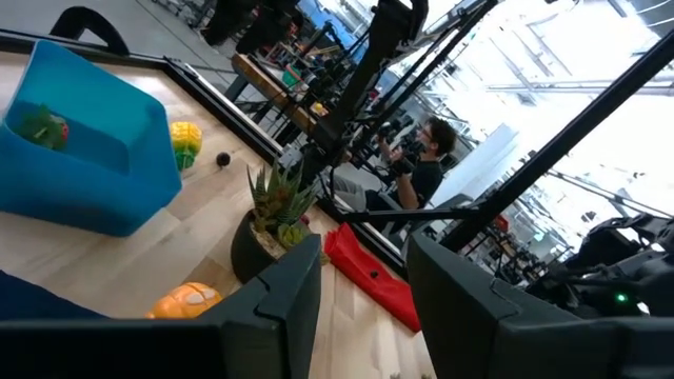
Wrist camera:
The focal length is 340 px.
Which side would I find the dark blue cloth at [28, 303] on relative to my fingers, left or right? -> Left.
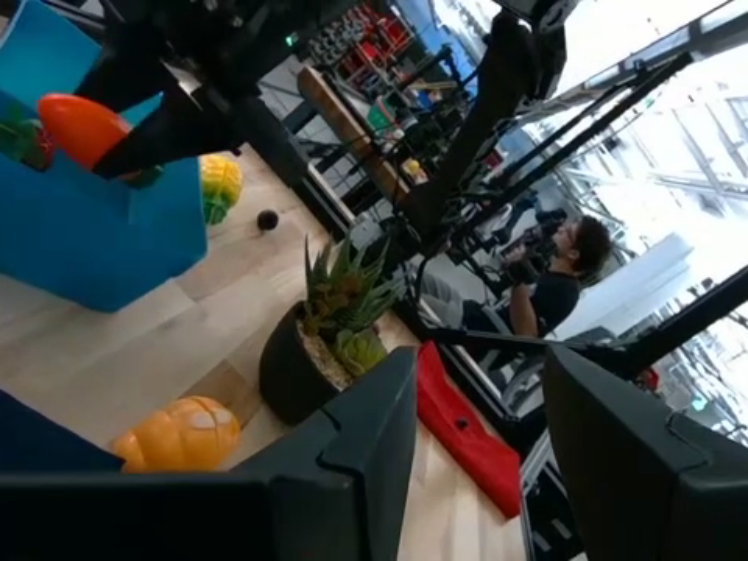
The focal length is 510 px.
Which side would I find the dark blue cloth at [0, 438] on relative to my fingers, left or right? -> Left.
